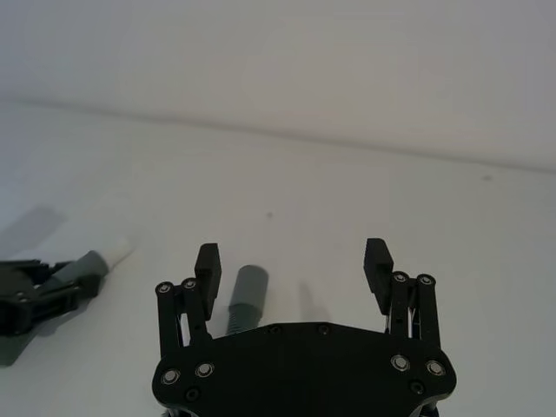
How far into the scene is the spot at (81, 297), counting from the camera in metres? ~0.298 meters
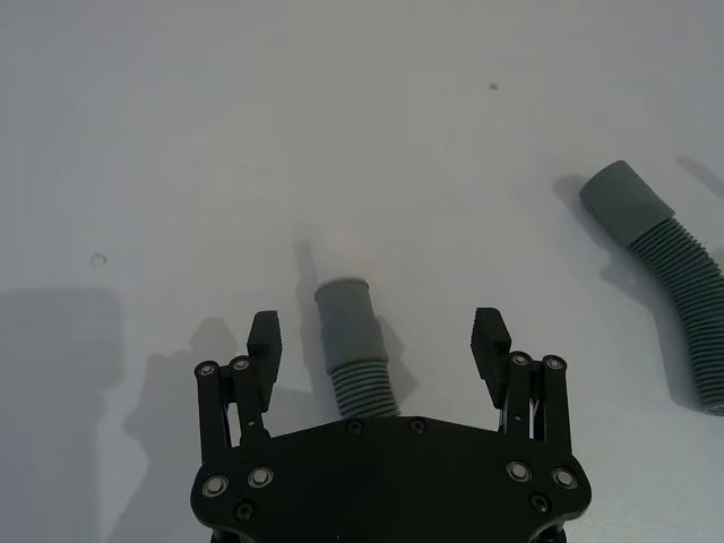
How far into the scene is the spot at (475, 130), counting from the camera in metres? ~0.293 meters
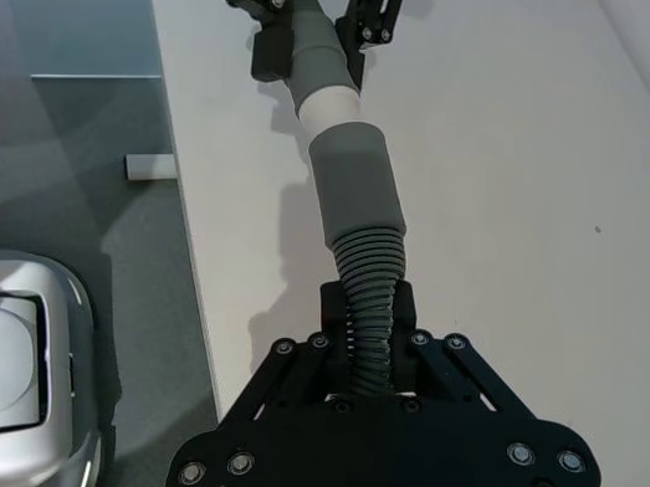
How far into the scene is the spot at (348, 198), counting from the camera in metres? ~0.174 meters
